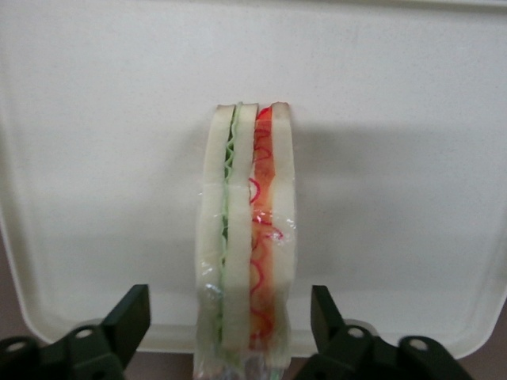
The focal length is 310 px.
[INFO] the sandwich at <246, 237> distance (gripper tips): 4.0 centimeters
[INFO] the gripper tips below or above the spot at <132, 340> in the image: above
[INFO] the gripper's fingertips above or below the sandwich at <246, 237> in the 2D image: below
